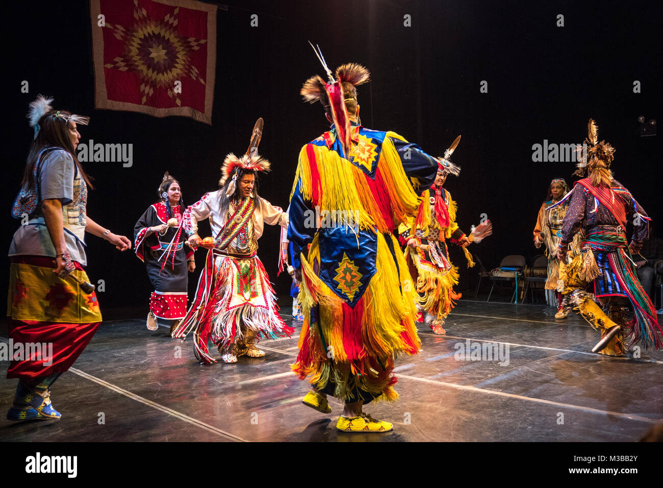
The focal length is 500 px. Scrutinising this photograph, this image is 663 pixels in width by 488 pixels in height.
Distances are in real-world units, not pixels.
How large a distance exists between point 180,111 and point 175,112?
8cm

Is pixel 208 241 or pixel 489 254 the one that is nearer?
pixel 208 241

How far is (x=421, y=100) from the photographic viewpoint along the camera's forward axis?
29.2 ft

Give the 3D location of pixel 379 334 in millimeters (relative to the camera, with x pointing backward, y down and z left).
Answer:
(-2303, 417, -222)

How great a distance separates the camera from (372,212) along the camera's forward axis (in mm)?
2400

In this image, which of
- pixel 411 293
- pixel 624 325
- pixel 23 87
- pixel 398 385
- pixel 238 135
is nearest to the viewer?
pixel 411 293

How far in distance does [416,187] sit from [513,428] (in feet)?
4.12

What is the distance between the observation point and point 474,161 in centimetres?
903

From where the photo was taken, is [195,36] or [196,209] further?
[195,36]

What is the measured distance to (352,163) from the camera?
240 cm

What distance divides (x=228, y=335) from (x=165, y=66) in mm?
4829

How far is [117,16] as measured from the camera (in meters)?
6.68

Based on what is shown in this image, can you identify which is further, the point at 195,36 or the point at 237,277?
the point at 195,36

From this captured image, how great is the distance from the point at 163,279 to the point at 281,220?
6.53ft

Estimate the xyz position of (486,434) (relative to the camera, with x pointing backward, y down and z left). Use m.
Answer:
(-2.31, 0.88, -0.72)

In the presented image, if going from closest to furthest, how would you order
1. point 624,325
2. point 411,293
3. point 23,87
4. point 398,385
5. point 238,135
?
point 411,293
point 398,385
point 624,325
point 23,87
point 238,135

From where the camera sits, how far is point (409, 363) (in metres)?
3.94

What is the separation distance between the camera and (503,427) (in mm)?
2416

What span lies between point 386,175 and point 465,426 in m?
1.28

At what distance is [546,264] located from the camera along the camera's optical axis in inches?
321

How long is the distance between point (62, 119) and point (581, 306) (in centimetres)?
392

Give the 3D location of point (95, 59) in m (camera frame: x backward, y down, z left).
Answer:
(-6.62, -2.43, 3.12)

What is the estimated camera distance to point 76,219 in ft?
8.59
